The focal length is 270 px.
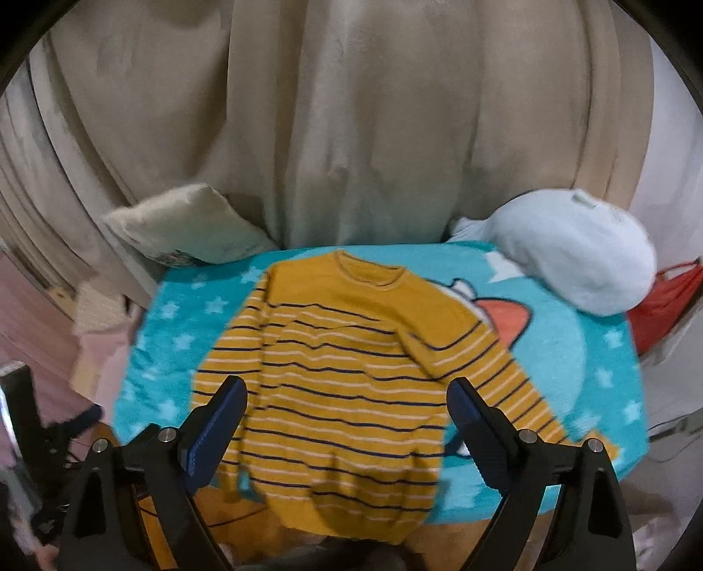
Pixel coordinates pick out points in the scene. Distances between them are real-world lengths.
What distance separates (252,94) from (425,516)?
0.671 meters

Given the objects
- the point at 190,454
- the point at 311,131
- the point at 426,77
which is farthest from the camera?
the point at 311,131

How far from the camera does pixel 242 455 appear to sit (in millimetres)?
350

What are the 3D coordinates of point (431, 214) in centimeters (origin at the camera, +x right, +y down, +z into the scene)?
(18.0, -18.8, 54.6)

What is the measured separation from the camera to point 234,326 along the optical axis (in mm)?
473

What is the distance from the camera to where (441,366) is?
377 millimetres

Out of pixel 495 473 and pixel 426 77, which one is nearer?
pixel 495 473

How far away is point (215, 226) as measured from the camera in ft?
1.537

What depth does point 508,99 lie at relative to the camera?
301mm

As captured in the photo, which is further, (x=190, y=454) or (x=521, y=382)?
(x=521, y=382)

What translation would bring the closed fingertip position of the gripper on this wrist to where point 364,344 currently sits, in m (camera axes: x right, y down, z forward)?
(0.024, 0.033, 0.300)

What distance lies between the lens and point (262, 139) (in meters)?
0.393

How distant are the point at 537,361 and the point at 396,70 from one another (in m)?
0.528

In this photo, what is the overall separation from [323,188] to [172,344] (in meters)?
0.476

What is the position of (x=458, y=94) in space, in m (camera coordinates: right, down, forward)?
(0.177, -0.334, 0.316)

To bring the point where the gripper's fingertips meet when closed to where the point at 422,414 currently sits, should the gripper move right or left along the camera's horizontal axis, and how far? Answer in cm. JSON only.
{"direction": "right", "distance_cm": 10.6}

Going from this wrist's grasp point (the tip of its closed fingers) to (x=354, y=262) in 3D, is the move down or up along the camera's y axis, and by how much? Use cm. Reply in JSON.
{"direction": "up", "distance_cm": 11.0}

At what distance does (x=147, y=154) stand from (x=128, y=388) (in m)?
0.550

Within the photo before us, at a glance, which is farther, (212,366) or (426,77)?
(212,366)

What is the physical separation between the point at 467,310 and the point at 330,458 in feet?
1.049

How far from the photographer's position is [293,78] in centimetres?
32.0

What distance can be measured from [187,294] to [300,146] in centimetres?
44.0

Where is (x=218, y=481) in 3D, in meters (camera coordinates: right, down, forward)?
(-0.212, 0.294, 0.332)

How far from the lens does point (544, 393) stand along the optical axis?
34.4cm

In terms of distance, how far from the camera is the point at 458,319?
1.366ft

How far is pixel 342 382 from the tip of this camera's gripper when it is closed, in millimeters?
286

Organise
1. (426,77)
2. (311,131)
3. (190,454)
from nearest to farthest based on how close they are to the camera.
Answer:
1. (190,454)
2. (426,77)
3. (311,131)
